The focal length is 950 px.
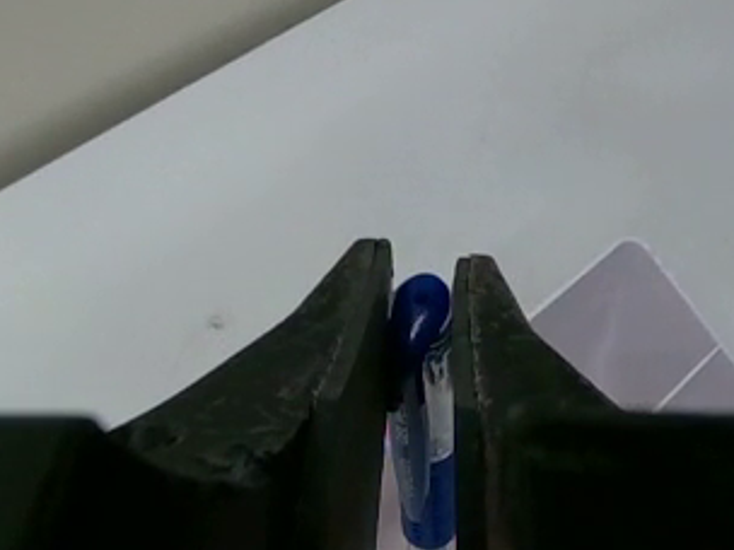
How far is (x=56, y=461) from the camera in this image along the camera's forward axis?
0.041 metres

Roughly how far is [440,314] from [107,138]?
442 mm

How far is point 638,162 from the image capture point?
1.728ft

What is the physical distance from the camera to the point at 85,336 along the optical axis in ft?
1.561

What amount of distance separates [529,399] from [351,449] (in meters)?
0.027

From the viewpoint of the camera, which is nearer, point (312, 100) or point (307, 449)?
point (307, 449)

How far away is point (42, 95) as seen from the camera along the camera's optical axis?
0.515 m

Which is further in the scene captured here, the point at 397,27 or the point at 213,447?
the point at 397,27

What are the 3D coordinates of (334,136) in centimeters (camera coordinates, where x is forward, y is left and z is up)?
(54.3, 1.8, 8.0)

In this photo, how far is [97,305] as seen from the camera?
0.485m

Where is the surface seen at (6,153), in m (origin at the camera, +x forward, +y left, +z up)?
(0.528, 0.194, 0.067)

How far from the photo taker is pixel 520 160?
1.738 ft

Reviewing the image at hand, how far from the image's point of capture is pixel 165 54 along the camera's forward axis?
556 millimetres

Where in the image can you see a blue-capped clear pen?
[428,459]

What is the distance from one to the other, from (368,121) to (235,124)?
7.6 centimetres

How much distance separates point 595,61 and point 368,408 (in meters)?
0.497

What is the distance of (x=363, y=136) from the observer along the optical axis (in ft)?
1.780

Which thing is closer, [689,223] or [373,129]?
[689,223]
